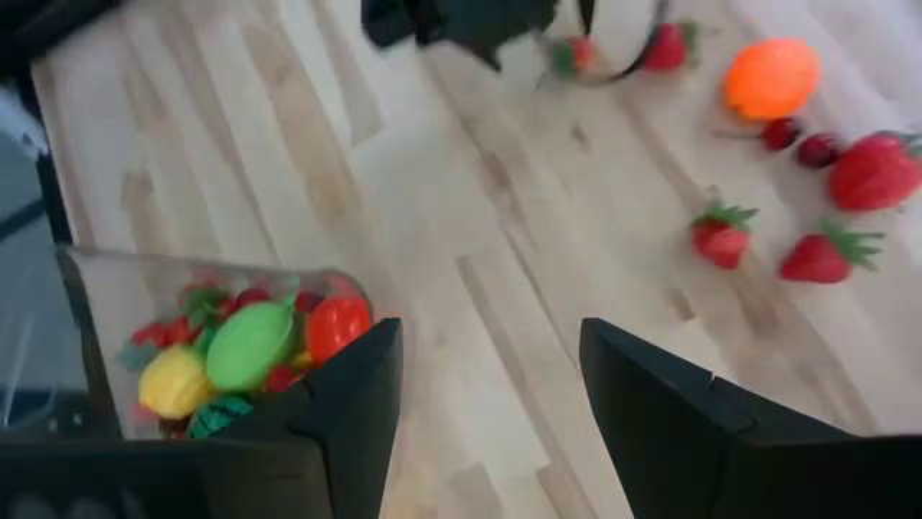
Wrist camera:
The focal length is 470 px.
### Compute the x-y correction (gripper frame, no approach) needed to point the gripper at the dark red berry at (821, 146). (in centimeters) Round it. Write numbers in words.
Twenty-two centimetres to the right and two centimetres up

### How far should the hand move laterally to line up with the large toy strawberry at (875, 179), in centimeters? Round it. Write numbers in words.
Twenty-four centimetres to the right

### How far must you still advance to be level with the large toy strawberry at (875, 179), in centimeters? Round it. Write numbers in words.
Eighteen centimetres

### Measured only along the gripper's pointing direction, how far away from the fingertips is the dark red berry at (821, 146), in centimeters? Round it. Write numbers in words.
Twenty-one centimetres

